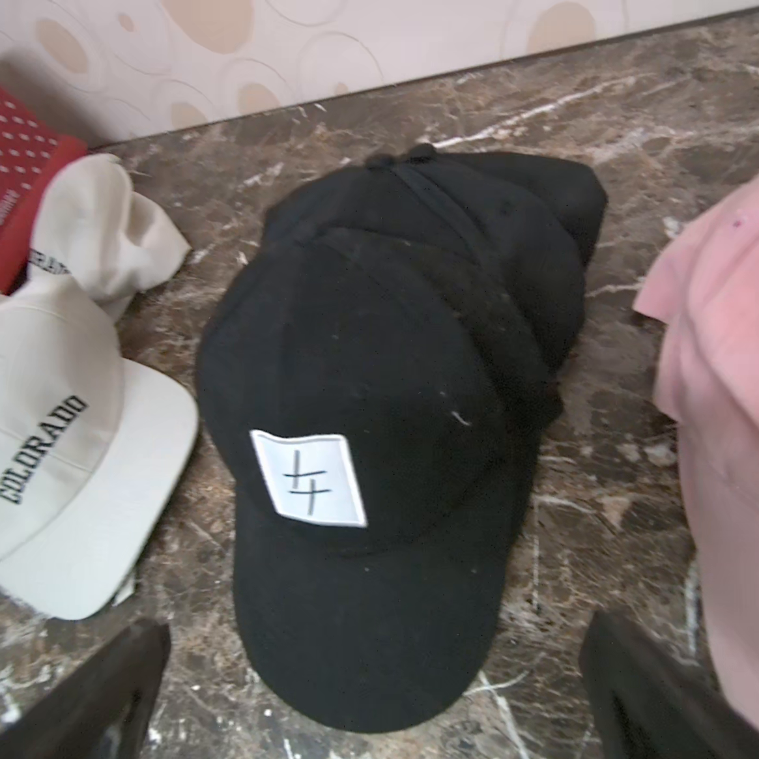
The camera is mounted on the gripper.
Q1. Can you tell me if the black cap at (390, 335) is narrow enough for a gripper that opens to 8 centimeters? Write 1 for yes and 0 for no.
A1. 0

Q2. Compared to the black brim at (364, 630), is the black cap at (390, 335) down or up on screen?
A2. Up

